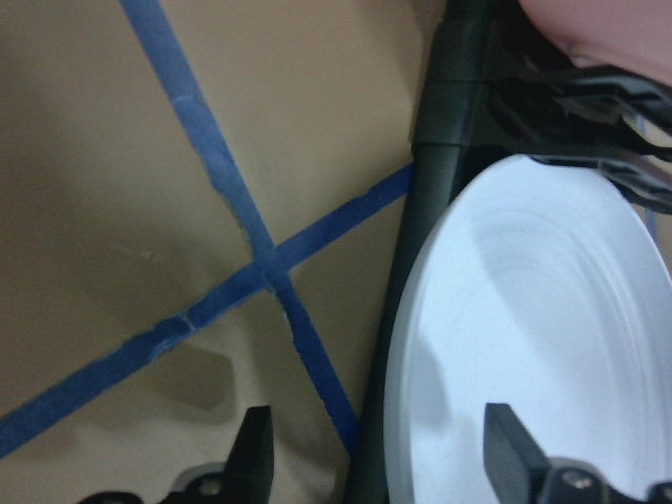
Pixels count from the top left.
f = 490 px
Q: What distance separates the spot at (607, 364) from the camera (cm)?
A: 23.7 centimeters
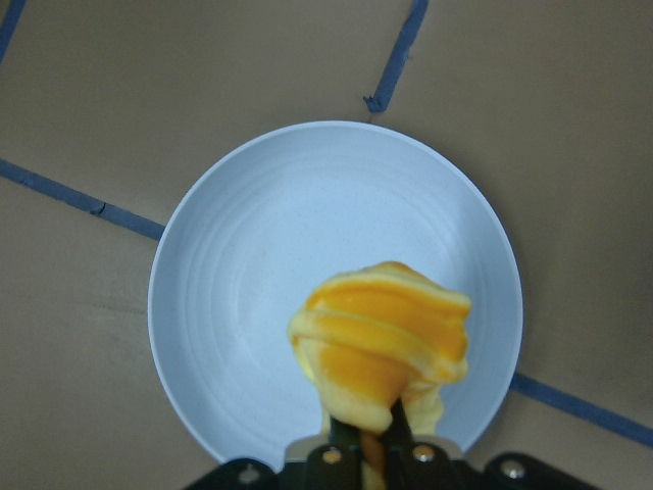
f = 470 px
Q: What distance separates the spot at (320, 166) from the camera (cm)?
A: 27.0 centimeters
